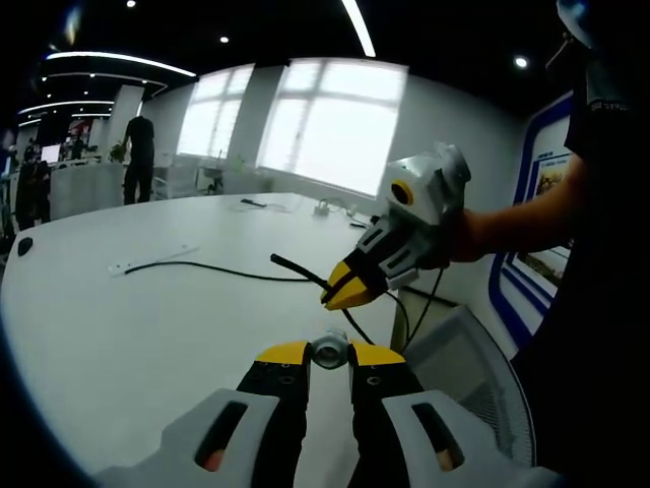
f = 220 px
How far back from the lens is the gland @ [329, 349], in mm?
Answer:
117 millimetres
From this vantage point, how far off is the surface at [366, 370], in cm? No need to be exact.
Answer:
8 centimetres
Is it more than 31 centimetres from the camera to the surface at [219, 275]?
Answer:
yep
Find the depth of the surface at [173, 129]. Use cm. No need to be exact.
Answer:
360 centimetres
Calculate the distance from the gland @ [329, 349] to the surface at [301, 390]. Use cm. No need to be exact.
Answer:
5 centimetres
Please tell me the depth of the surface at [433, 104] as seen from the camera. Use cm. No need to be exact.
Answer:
187 centimetres
